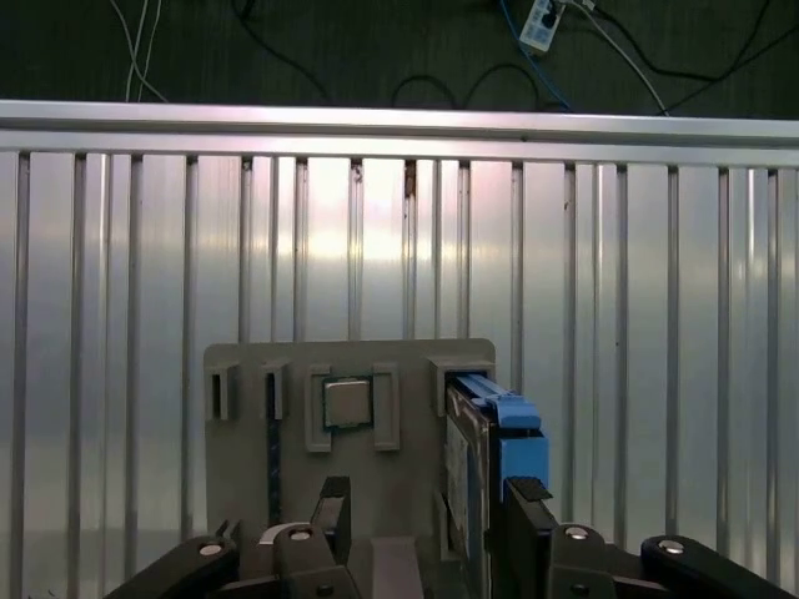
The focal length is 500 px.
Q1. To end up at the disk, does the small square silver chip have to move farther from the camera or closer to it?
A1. closer

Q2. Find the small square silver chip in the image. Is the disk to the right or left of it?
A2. right

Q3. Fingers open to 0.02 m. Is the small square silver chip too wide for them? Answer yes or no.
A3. yes

